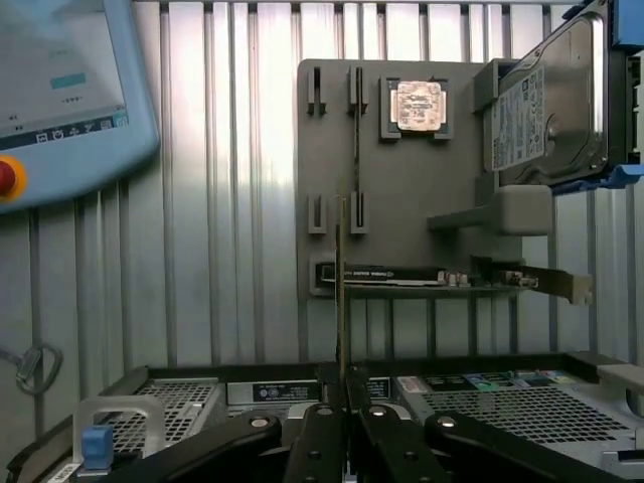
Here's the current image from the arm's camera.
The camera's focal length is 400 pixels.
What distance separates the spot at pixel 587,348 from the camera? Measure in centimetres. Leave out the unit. 37.7
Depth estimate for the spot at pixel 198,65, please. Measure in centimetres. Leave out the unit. 35.9
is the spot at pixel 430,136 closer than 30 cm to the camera no
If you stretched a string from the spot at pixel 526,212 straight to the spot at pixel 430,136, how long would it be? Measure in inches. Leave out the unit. 6.1
